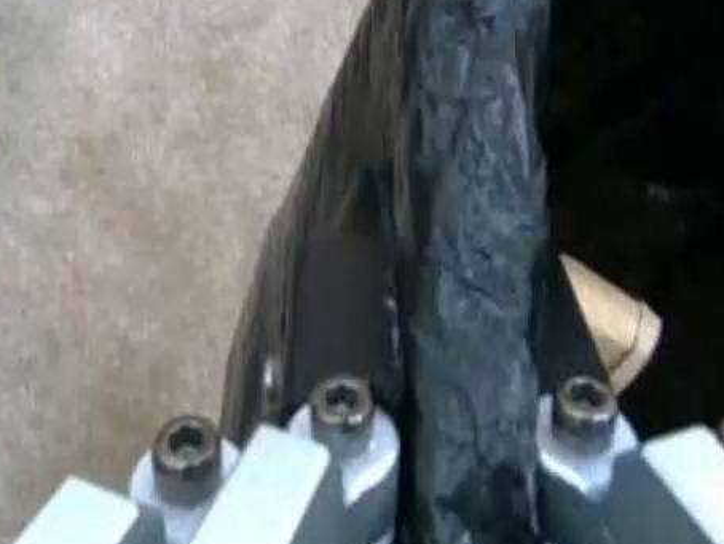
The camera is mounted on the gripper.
Question: Tell me the distance between the camera and the spot at (514, 273). [cm] No need to be exact.
Answer: About 9 centimeters.

Question: Tell me the distance between the camera and the spot at (161, 29). [cm] No need to be exact.
Answer: About 65 centimeters.

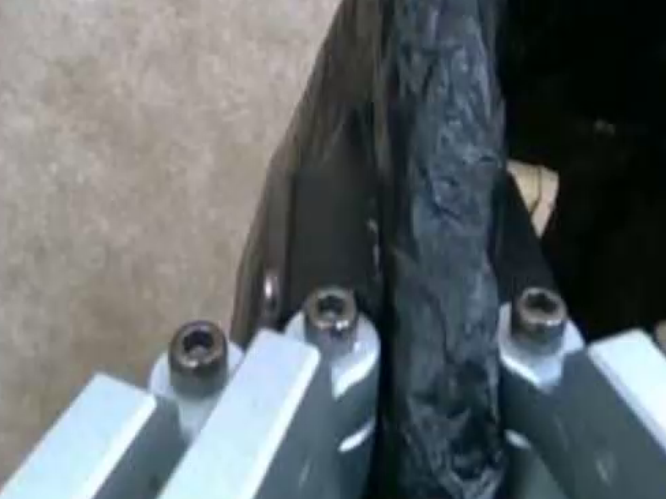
Question: Tell me the distance between the camera and the spot at (81, 190). [cm] No need to be exact.
Answer: About 48 centimeters.

Question: Tell me the distance between the camera and the spot at (113, 55). [cm] No need to be exact.
Answer: About 54 centimeters.

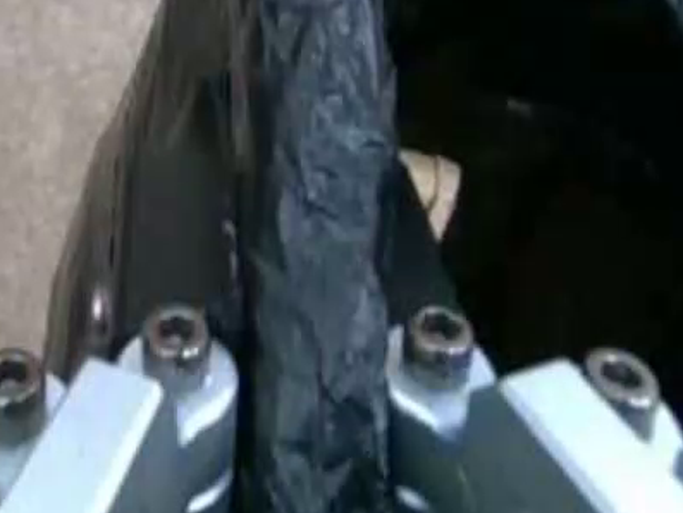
Question: Tell me the distance between the camera and the spot at (85, 64). [cm] No need to be exact.
Answer: About 58 centimeters.

Question: Tell me the distance between the camera and the spot at (639, 248). [cm] No need to be exact.
Answer: About 26 centimeters.

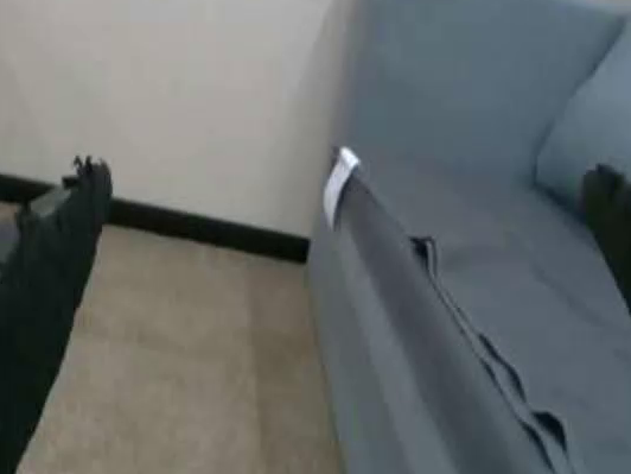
Question: Tell me the distance between the camera and the spot at (141, 278). [cm] No need to be exact.
Answer: About 114 centimeters.

Question: Tell me the distance between the camera and the spot at (507, 133). [cm] No need to be exact.
Answer: About 117 centimeters.

